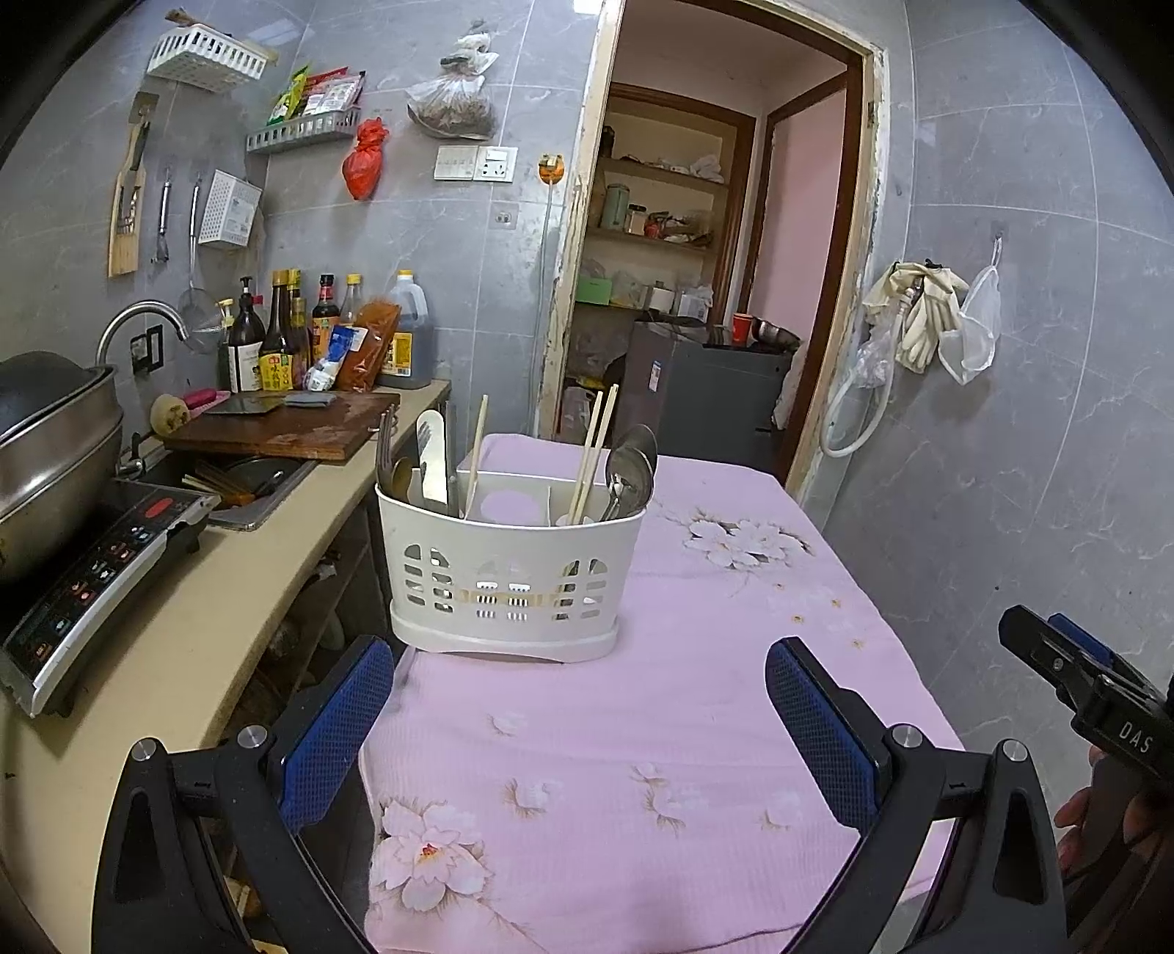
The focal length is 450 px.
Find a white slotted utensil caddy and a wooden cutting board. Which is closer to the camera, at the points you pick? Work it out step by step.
White slotted utensil caddy: pixel (470, 584), depth ≈ 30.0 cm
Wooden cutting board: pixel (332, 432), depth ≈ 57.5 cm
Compare the depths: 30.0 < 57.5
Closer to the camera: white slotted utensil caddy
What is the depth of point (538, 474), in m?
0.608
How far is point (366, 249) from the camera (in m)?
0.796
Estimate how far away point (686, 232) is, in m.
1.926
